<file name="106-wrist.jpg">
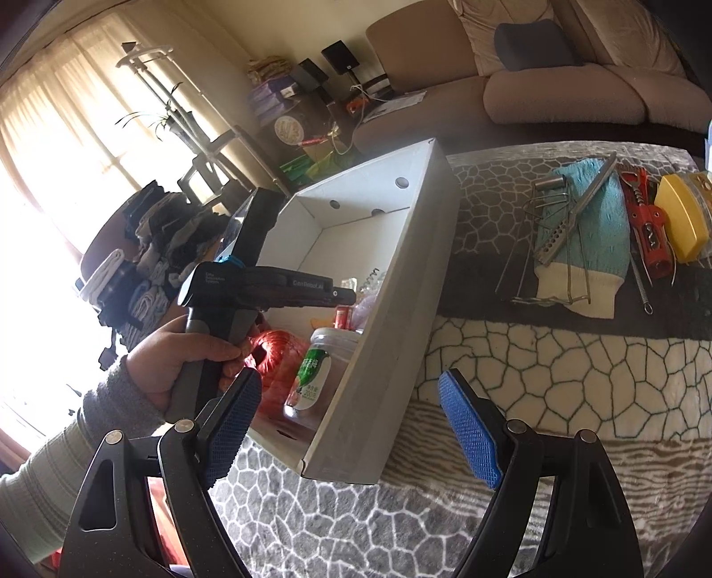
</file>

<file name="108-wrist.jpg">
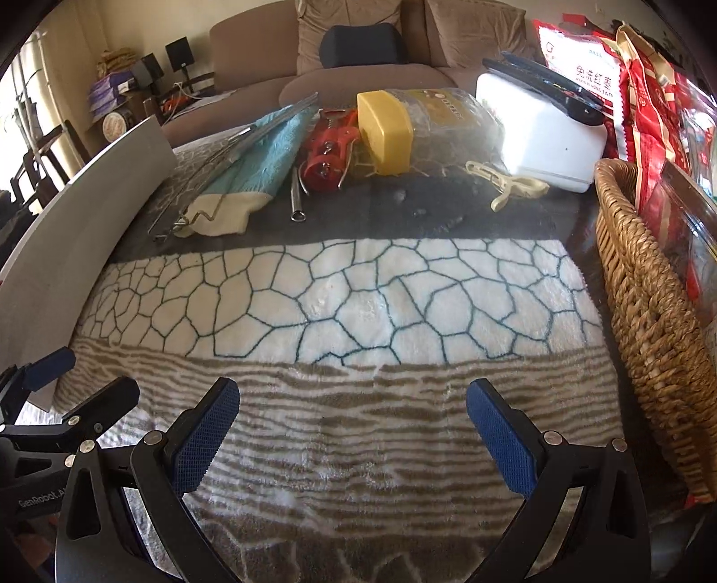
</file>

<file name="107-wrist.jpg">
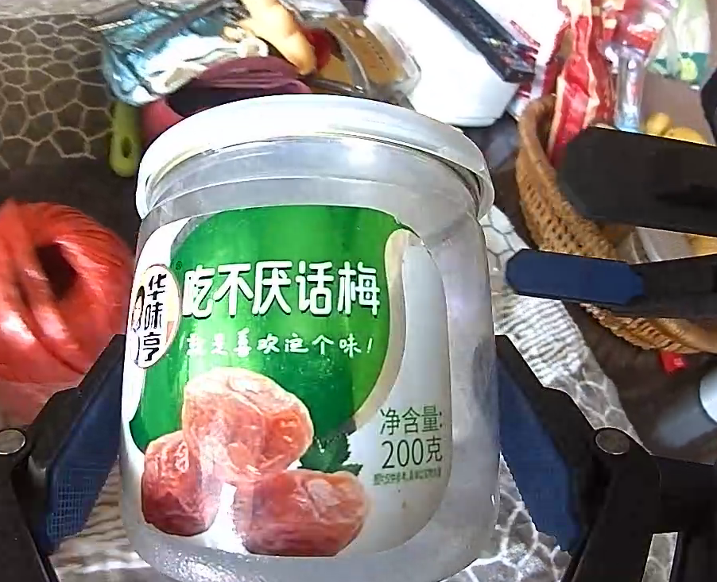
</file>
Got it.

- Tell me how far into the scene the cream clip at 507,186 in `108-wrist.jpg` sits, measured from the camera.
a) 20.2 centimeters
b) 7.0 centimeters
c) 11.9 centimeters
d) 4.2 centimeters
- a
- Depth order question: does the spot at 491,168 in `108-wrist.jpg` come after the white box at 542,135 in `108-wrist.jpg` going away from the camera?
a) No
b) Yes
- b
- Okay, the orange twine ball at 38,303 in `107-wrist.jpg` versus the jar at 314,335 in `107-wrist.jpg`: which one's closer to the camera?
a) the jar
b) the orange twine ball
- a
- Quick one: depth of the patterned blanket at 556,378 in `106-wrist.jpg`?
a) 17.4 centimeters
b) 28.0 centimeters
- a
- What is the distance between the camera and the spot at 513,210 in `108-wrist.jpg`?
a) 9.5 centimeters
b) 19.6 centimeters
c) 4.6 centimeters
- b
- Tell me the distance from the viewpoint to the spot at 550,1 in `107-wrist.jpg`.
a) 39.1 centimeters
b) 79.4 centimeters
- a
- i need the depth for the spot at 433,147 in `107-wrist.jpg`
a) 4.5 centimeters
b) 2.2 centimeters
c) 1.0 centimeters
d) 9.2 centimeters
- d
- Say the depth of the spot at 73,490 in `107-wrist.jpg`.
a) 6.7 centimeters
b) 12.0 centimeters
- a
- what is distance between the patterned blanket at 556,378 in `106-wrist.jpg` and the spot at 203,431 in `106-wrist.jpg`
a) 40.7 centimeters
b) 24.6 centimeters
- b
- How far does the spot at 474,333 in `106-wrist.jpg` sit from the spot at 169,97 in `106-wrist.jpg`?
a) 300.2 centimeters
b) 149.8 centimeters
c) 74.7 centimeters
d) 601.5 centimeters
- b
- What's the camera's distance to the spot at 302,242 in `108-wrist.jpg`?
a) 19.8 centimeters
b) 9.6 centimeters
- a
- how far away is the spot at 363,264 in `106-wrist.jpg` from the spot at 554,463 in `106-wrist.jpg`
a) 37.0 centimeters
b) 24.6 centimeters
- a
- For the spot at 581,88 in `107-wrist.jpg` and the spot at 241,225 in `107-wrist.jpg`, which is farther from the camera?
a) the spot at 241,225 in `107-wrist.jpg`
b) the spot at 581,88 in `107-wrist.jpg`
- b
